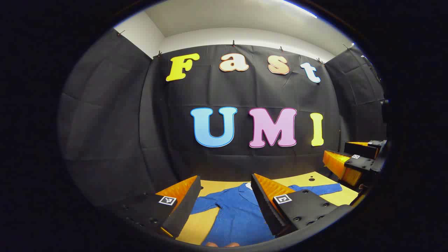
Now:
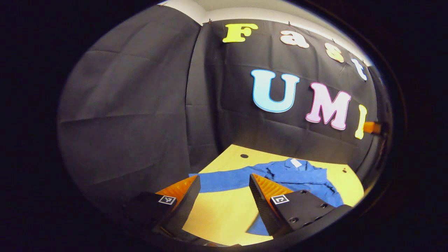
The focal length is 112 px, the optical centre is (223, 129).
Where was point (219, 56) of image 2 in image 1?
[163, 97]
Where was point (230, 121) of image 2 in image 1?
[181, 159]
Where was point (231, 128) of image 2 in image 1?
[184, 165]
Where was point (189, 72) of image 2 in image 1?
[140, 116]
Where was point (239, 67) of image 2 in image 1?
[180, 107]
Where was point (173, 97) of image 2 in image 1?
[129, 141]
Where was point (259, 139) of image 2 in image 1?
[211, 171]
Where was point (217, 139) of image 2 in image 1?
[175, 175]
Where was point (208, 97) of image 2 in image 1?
[159, 139]
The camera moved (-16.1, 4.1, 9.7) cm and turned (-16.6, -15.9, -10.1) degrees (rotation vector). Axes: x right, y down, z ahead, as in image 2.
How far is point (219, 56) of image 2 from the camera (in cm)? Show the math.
Match in image 1: (163, 97)
Lens distortion: too large to triangulate
Depth by eye ≈ 67.2 cm
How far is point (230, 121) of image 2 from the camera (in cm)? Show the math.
Match in image 1: (181, 159)
Lens distortion: too large to triangulate
Depth by eye ≈ 78.6 cm
